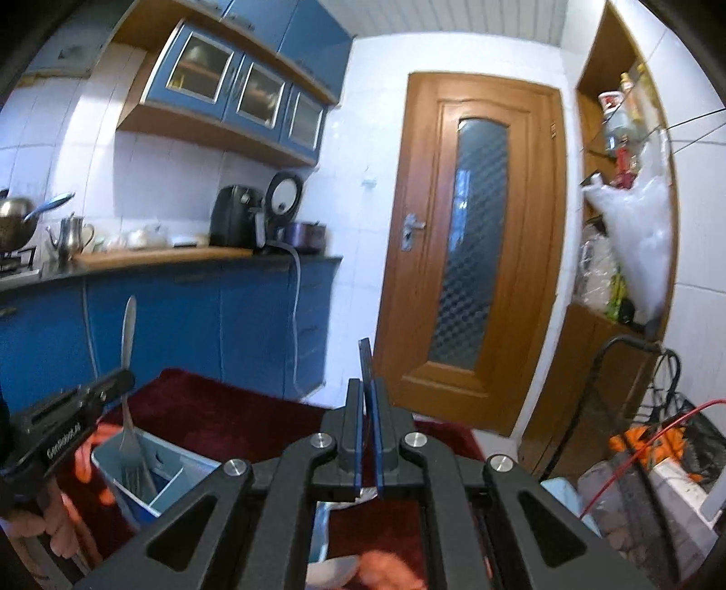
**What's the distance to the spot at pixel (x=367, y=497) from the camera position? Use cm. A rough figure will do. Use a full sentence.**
In this image, the depth of the spot at pixel (x=367, y=497) is roughly 27 centimetres.

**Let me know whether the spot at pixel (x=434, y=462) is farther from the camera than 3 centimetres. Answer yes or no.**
yes

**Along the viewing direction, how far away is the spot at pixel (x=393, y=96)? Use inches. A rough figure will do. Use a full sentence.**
The distance from the camera to the spot at pixel (x=393, y=96) is 47 inches.

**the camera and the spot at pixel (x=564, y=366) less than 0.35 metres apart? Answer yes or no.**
no

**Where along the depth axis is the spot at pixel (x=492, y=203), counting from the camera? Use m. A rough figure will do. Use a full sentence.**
The spot at pixel (x=492, y=203) is at a depth of 1.14 metres.

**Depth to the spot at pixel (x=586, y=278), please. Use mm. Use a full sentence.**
The distance between the lens and the spot at pixel (x=586, y=278) is 831 millimetres.

